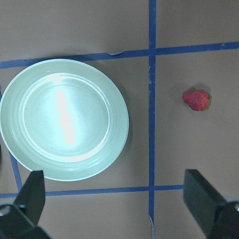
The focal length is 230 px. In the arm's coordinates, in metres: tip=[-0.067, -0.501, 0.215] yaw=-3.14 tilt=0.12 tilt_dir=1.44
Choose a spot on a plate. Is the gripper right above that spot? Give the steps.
Plate: at (63, 119)
Going straight down, the gripper lands at: (109, 101)
Gap right in the picture ~ -0.072 m
Gap up in the picture ~ -0.031 m
Picture right, in the arm's axes = (cos(yaw), sin(yaw)) = (cos(-3.14), sin(-3.14)) = (-1.000, -0.002)
Picture up, in the arm's axes = (-sin(yaw), cos(yaw)) = (0.002, -1.000)
Move = gap right * picture right + gap up * picture up = -0.072 * (-1.000, -0.002) + (-0.031) * (0.002, -1.000) = (0.072, 0.031) m
Target = tip + move = (-0.067, -0.501) + (0.072, 0.031) = (0.005, -0.470) m
Distance to move = sqrt(0.072**2 + 0.031**2) = 0.078 m
Lined up (within 0.02 m)? 0.078 >= 0.02, so no
